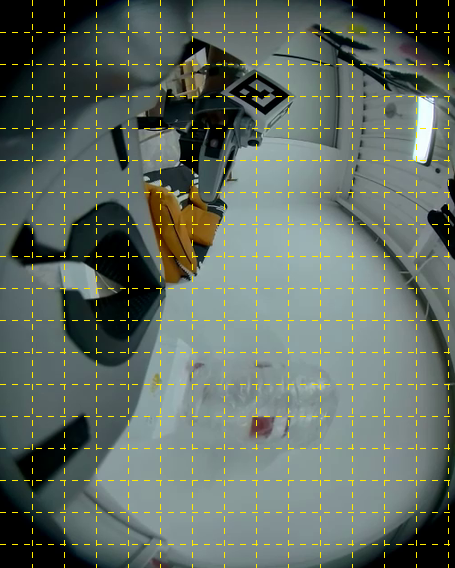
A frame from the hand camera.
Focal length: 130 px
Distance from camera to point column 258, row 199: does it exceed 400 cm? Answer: no
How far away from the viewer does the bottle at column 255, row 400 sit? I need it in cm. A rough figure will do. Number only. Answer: 28
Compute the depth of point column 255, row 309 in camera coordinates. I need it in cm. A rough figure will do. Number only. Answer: 75
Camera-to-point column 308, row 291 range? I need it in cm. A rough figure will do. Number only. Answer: 81
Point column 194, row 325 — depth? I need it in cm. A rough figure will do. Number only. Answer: 71
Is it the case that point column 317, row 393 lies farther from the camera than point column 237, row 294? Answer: no
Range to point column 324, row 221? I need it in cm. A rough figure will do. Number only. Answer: 155
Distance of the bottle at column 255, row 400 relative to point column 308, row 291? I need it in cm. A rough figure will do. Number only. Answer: 74
